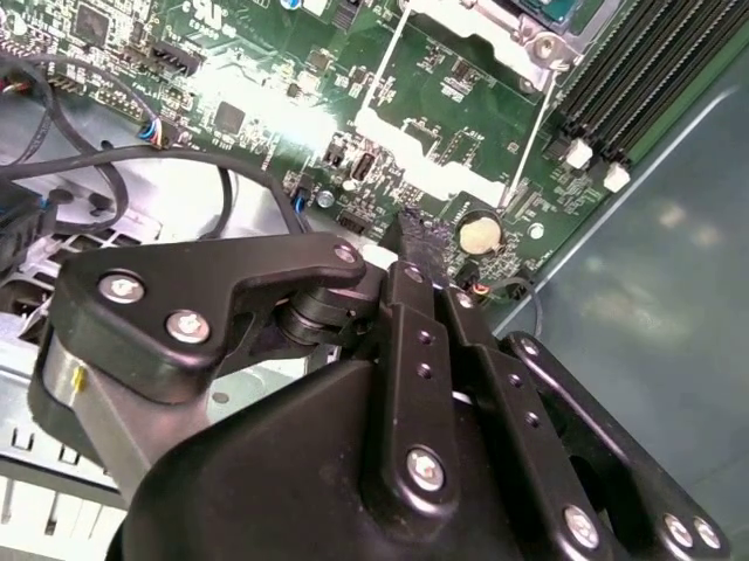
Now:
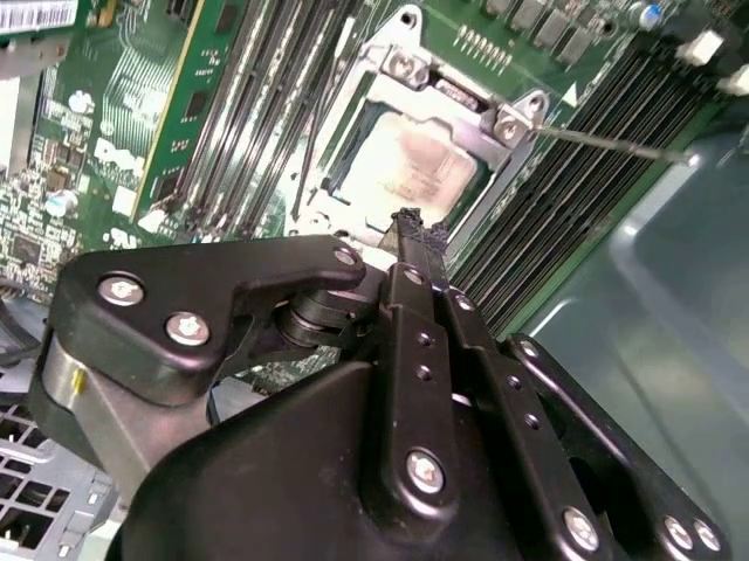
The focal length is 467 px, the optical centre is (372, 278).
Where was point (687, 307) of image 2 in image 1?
out of view
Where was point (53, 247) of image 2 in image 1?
[123, 21]
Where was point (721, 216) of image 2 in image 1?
out of view
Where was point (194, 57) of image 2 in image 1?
out of view
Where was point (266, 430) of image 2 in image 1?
on the gripper
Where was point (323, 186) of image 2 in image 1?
out of view
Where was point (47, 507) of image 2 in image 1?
hidden
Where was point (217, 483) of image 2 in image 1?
on the gripper
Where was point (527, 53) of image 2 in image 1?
out of view
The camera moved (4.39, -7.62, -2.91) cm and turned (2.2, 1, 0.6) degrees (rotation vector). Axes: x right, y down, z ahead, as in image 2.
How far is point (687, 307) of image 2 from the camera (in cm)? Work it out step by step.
In image 1: out of view, so can't triangulate
Estimated depth ≈ 15.5 cm
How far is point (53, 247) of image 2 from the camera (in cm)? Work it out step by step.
In image 1: (123, 21)
Lens distortion: small
Without the rotation = (123, 21) rotated by (-2.2, -1, -0.6) degrees = (115, 44)
Disparity in y = 44 - 247 = -203 px
Pixels from centre = 44 - 278 = -234 px
Depth = (focal length * move down - pixels from centre * move ahead) / disparity = (467 * (-7.62) - (-234) * (-2.91)) / (-203) = (-3558.54 - 680.94) / (-203) = -4239.48 / (-203) = 20.9 cm
